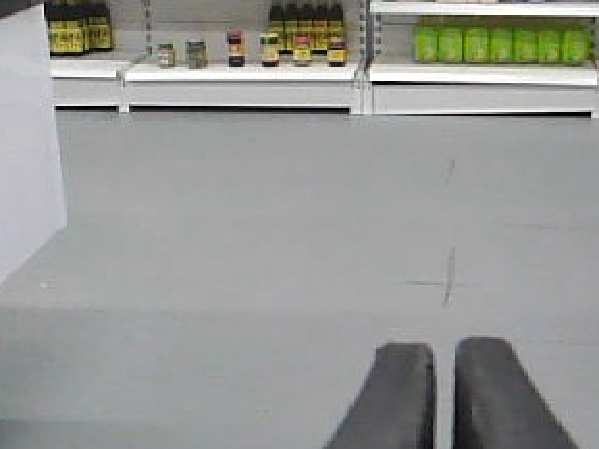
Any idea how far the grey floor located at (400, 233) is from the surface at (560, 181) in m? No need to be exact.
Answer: About 0.7 m.
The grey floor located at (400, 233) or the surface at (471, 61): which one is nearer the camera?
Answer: The grey floor located at (400, 233).
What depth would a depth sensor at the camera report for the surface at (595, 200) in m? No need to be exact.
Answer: About 3.0 m.
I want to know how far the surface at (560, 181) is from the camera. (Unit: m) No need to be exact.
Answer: About 3.1 m.
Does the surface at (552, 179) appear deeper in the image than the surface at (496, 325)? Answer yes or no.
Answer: Yes.
